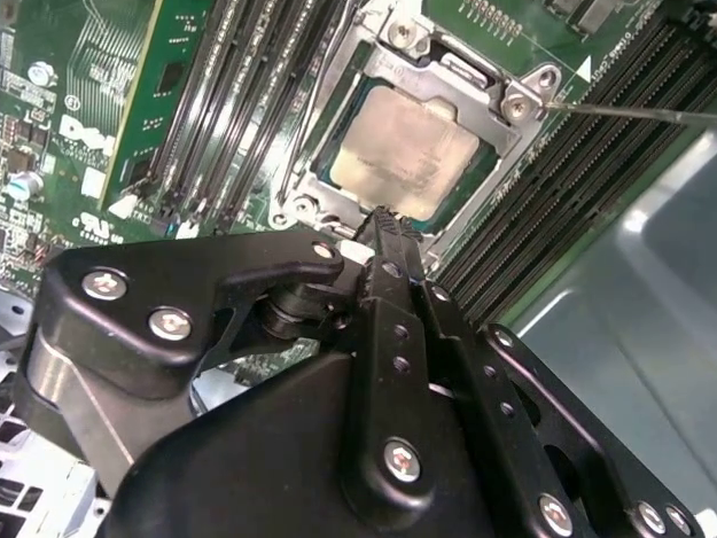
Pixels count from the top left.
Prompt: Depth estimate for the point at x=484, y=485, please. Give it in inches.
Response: 2.9

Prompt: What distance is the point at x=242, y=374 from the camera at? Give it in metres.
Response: 0.232

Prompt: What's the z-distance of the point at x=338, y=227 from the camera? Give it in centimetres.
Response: 17.9

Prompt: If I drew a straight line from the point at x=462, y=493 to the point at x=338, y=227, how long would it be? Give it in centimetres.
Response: 12.2

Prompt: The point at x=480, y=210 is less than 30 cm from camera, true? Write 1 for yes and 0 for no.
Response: 1

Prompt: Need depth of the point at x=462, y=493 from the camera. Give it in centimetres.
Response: 7.0

